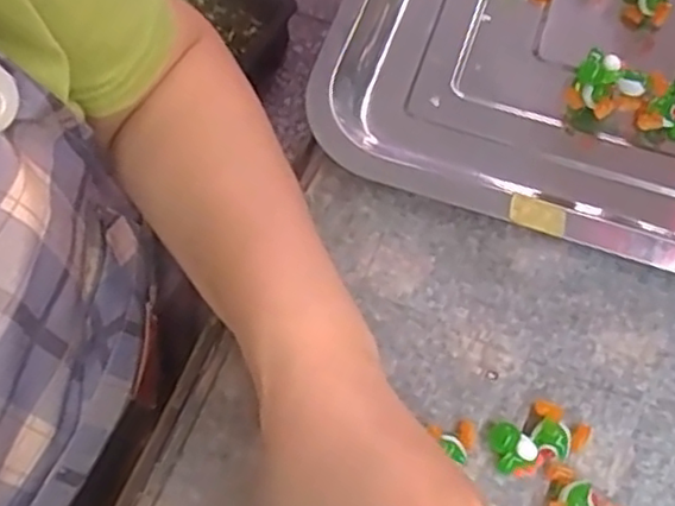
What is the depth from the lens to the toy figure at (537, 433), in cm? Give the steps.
Edge pixels: (495, 467), (588, 425)
Physical size parallel to the image plane: about 4.1 cm
Size in the image = sqrt((588 - 495)^2 + (467 - 425)^2) = 102 px
Focal length: about 770 px
Depth = focal length * physical size / size in the image = 770 * 4.1 / 102 = 31.0 cm
